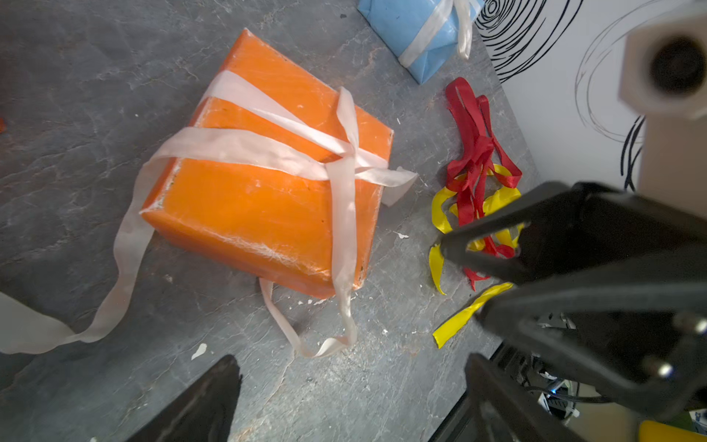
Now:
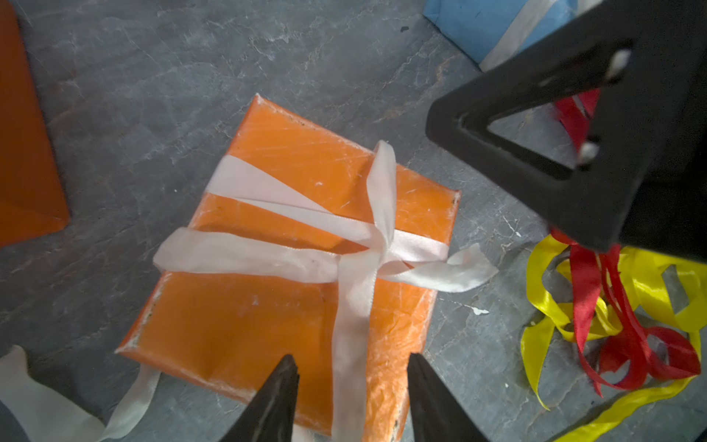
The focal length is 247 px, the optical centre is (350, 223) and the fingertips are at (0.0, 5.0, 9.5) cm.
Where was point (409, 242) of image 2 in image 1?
[365, 155]
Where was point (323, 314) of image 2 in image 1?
[309, 198]
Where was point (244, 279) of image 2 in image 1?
[249, 168]
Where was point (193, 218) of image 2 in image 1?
[200, 116]
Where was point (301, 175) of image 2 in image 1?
[286, 97]
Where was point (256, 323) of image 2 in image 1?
[260, 199]
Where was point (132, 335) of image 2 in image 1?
[156, 198]
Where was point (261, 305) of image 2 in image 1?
[262, 187]
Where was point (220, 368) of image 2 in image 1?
[235, 228]
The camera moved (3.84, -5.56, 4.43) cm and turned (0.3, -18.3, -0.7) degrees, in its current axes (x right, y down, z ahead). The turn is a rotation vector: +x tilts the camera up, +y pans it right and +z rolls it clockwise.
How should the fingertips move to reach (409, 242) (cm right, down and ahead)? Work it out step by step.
Match in image 1: (365, 155)
Lens distortion: small, but non-square pixels can throw off triangulation
Depth ≈ 13.0 cm
Right of the camera = (x − centre x) × depth / focal length = (409 − 350) × 13.0 / 247 = 3.1 cm
Down from the camera = (y − centre y) × depth / focal length = (242 − 223) × 13.0 / 247 = 1.0 cm
From the fingertips = (right, down, depth) − fingertips = (3.1, 1.0, 13.0) − (0.0, 5.0, 9.5) = (3.1, -4.0, 3.5) cm
Between the fingers? no
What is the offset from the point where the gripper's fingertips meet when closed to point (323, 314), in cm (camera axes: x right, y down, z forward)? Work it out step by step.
Match in image 1: (309, 198)
Lens distortion: small
Corrected for the turn = (309, 198) rotated by (-0.3, 18.3, 0.7) degrees = (389, 199)
Parallax in y = 199 − 314 = -115 px
Pixels from centre = 199 − 223 = -24 px
Depth = (focal length × move down − pixels from centre × move ahead) / parallax = (247 × (-5.56) − (-24) × 4.43) / (-115) = (-1373.32 − (-106.32)) / (-115) = -1267 / (-115) = 11.0 cm
Right of the camera ≈ -1.2 cm
Down from the camera ≈ 3.8 cm
From the fingertips = (right, down, depth) − fingertips = (-1.2, 3.8, 11.0) − (0.0, 5.0, 9.5) = (-1.2, -1.2, 1.5) cm
Between the fingers? no
